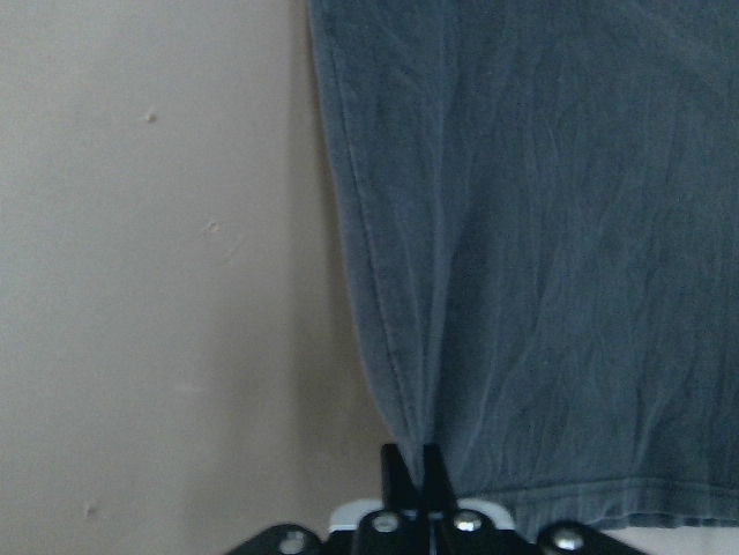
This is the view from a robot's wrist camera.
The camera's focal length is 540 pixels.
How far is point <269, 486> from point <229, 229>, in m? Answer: 0.086 m
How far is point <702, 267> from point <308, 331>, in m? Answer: 0.176 m
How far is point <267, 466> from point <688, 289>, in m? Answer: 0.190 m
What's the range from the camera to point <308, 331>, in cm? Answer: 18.9 cm
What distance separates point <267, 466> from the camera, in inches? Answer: 6.9 in
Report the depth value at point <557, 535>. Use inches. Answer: 3.9 in
